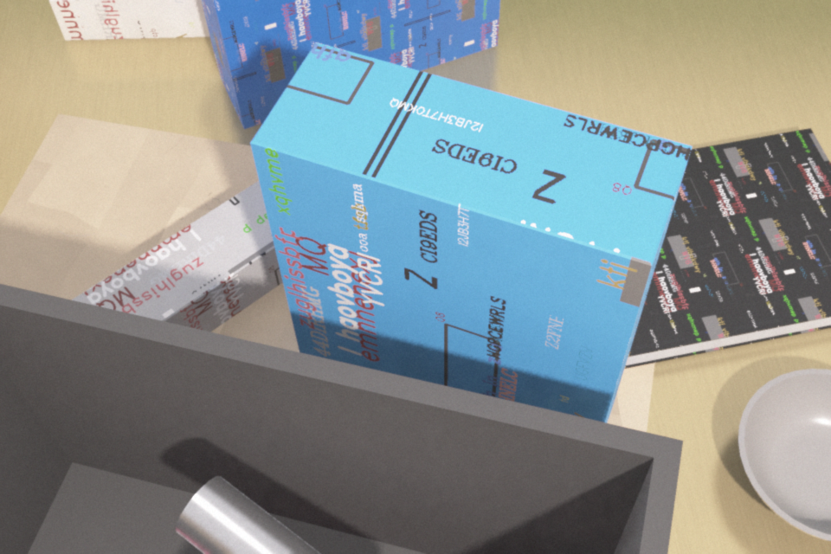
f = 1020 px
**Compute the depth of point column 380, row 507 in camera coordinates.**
roughly 18.8 inches

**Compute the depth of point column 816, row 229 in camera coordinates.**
roughly 23.9 inches

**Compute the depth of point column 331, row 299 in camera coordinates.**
roughly 18.5 inches

